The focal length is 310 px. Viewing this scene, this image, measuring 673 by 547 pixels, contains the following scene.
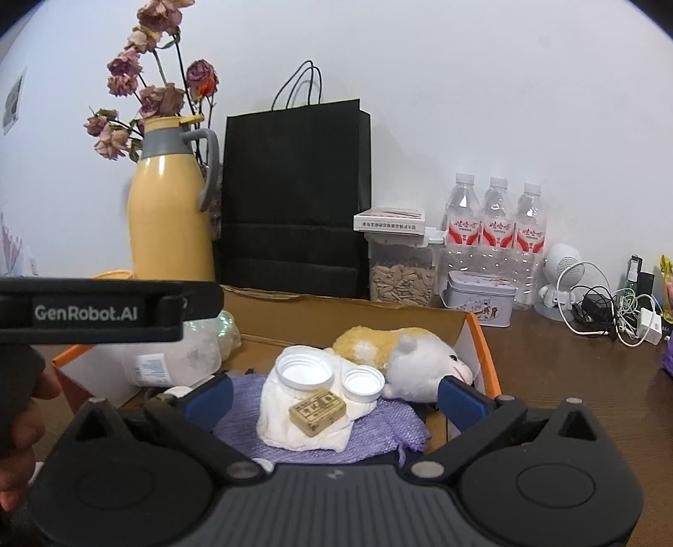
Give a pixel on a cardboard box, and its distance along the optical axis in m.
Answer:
(459, 322), 0.300 m

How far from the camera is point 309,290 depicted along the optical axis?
513 mm

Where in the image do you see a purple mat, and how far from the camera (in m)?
(378, 434), 0.179 m

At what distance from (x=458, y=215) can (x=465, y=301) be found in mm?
153

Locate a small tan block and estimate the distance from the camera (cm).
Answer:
(318, 411), 18.0 cm

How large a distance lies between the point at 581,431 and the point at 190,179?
497mm

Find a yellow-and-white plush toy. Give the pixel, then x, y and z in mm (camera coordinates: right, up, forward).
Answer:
(404, 351), at (47, -53, 207)

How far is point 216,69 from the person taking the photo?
57.3cm

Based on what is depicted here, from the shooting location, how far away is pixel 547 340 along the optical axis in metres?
0.383

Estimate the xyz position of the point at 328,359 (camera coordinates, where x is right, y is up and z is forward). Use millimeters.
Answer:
(-6, -63, 225)

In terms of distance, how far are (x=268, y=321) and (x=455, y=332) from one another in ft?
0.690

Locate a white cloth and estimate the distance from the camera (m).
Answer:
(300, 437), 0.172 m

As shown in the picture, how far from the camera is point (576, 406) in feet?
0.225

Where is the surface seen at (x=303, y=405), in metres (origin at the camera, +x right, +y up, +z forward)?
(-0.021, -0.083, 0.185)

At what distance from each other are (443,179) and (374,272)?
22.3 centimetres

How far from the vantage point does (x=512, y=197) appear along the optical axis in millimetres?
492

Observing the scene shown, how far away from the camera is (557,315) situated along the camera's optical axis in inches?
17.80

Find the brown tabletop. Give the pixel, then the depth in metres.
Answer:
[569, 379], 0.283 metres

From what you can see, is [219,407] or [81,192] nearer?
[219,407]

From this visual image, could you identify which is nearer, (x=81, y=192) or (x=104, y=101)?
(x=104, y=101)

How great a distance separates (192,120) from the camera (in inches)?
15.53

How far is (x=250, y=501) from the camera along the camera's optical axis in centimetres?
4.3

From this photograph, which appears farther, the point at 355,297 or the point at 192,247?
the point at 355,297
